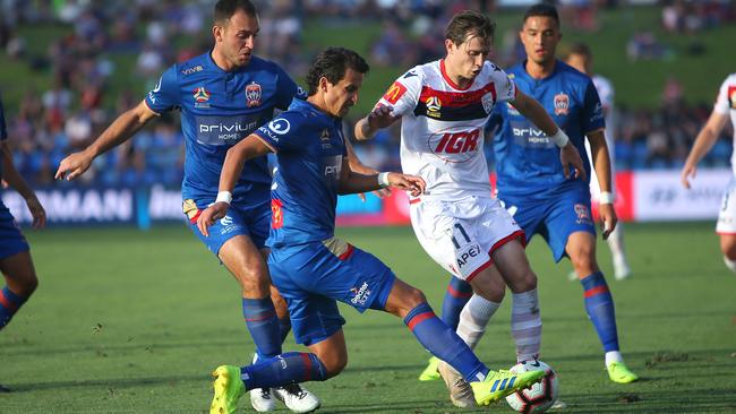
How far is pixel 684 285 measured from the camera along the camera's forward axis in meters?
25.9

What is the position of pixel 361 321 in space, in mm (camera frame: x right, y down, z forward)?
(-66, 1214, 22375)

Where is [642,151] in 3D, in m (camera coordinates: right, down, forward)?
(6.66, -1.36, 51.37)

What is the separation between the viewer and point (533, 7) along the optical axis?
16.5m

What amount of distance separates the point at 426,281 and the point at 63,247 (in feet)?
39.8

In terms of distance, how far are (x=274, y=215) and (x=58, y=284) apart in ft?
54.3

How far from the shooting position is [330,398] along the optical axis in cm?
1445

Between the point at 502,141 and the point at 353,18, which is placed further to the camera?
the point at 353,18

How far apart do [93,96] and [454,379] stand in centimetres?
4404

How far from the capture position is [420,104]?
13961 mm

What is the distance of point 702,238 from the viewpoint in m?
36.9

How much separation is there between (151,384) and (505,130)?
3.51m

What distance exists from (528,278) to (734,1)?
62639 mm

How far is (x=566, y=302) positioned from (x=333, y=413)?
1083 cm

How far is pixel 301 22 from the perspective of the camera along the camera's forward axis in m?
73.2

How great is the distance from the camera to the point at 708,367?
15961 mm

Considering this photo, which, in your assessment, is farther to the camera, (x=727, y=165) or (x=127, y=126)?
(x=727, y=165)

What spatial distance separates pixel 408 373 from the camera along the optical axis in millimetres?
16281

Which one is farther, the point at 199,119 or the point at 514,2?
the point at 514,2

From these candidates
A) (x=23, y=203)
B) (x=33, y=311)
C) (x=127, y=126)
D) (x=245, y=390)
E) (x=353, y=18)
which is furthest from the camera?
(x=353, y=18)

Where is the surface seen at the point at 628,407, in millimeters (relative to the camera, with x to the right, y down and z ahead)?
(1622, 1249, 13172)

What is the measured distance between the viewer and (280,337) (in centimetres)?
1398

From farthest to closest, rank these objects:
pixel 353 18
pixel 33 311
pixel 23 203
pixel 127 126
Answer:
pixel 353 18 → pixel 23 203 → pixel 33 311 → pixel 127 126
